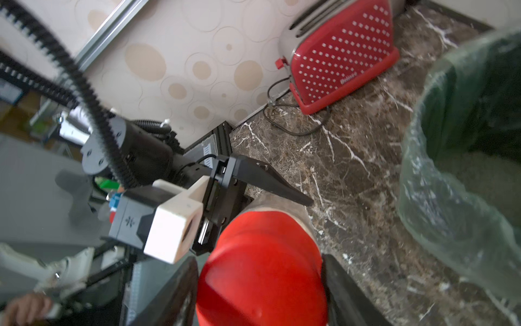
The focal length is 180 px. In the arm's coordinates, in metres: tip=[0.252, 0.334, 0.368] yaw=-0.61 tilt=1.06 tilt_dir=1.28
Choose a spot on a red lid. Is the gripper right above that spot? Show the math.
Red lid: pixel (262, 268)
Going straight down, the gripper lands at: (260, 265)
Gap right in the picture ≈ 0.008 m
Gap up in the picture ≈ -0.001 m
Picture right, in the arm's axes = (cos(yaw), sin(yaw)) = (cos(-0.61), sin(-0.61)) = (0.820, -0.573)
Picture up, in the arm's axes = (-sin(yaw), cos(yaw)) = (0.573, 0.820)
Move = gap right * picture right + gap up * picture up = 0.008 * (0.820, -0.573) + (-0.001) * (0.573, 0.820) = (0.006, -0.005) m
Goal = tip + move = (0.252, 0.334) + (0.006, -0.005) = (0.258, 0.329) m
Distance to move = sqrt(0.006^2 + (-0.005)^2) = 0.008 m
Lined up (within 0.02 m)? 0.008 < 0.02, so yes
